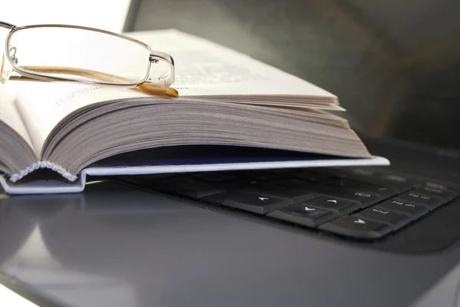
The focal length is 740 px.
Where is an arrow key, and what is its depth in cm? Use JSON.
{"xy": [303, 215], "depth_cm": 21.2}
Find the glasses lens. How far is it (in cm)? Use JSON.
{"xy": [78, 54], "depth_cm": 26.3}
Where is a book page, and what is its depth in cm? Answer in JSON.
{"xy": [189, 83], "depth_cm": 26.5}
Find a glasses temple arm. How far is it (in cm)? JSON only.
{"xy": [99, 77], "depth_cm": 24.8}
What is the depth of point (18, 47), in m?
0.26
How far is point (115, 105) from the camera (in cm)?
22.7
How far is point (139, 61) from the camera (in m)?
0.26
